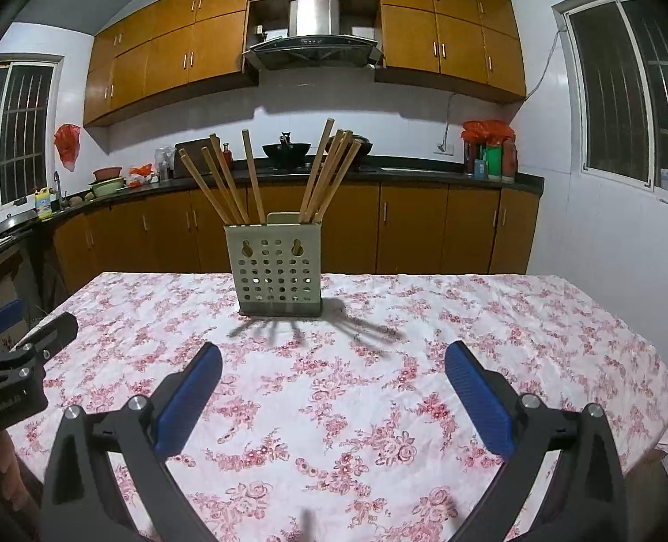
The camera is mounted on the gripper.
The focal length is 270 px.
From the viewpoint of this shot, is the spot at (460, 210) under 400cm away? Yes.
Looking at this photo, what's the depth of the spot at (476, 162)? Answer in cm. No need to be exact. 167cm.
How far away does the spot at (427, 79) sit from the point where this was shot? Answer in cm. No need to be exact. 148cm.
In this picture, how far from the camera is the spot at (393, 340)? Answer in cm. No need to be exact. 35cm.
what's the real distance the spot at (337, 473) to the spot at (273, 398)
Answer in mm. 108mm.
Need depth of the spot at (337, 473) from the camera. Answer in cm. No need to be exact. 18cm.
